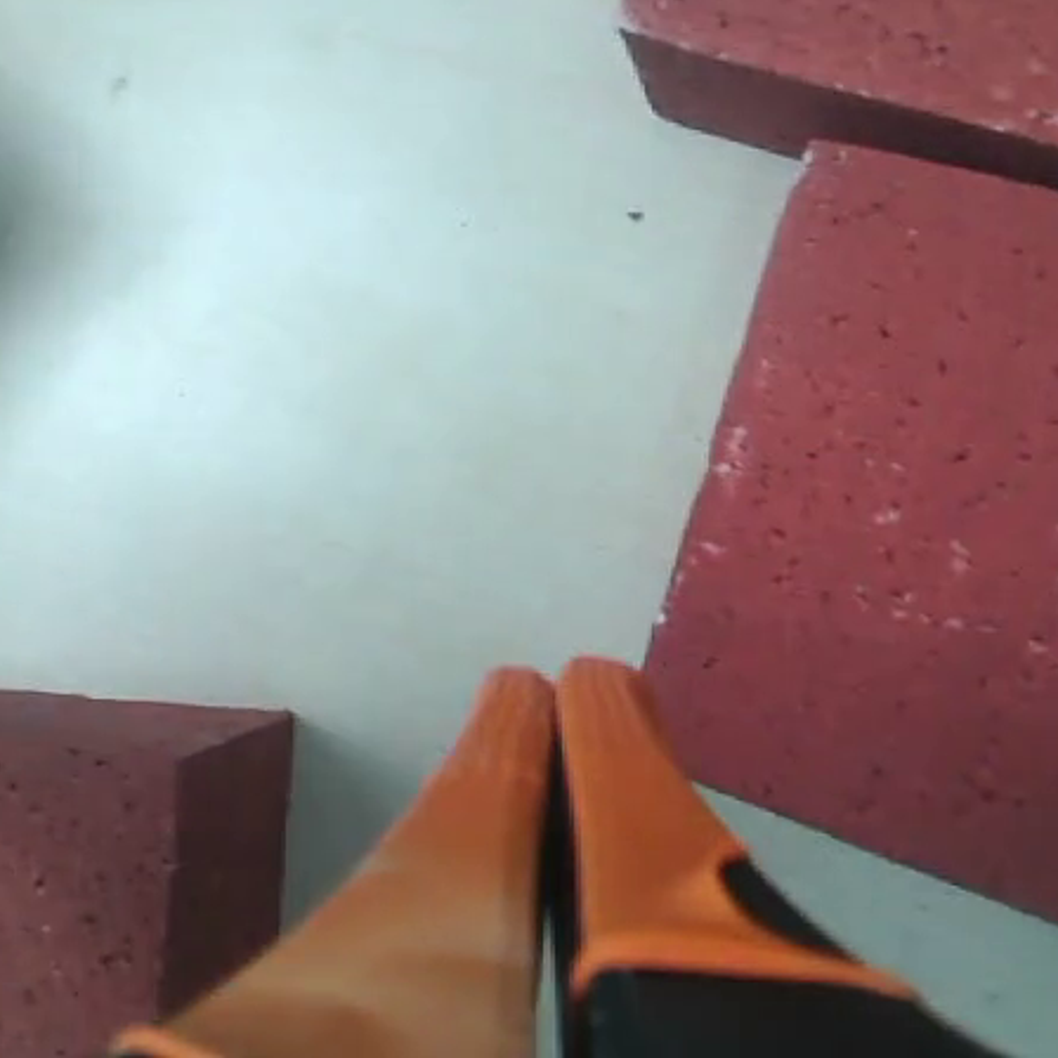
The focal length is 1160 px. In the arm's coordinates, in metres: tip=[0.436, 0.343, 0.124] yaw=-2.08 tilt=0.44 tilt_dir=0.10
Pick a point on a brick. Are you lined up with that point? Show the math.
Brick: pixel (990, 627)
Going straight down, the gripper lands at: (692, 620)
Offset right in the picture ~ 0.052 m
Offset up in the picture ~ 0.001 m
Picture right, in the arm's axes = (cos(yaw), sin(yaw)) = (cos(-2.08), sin(-2.08)) = (-0.487, -0.873)
Picture up, in the arm's axes = (-sin(yaw), cos(yaw)) = (0.873, -0.487)
Move = offset right * picture right + offset up * picture up = 0.052 * (-0.487, -0.873) + 0.001 * (0.873, -0.487) = (-0.024, -0.046) m
Target = tip + move = (0.436, 0.343) + (-0.024, -0.046) = (0.412, 0.297) m
Distance to move = sqrt((-0.024)**2 + (-0.046)**2) = 0.052 m
Lined up (within 0.02 m)? 0.052 >= 0.02, so no
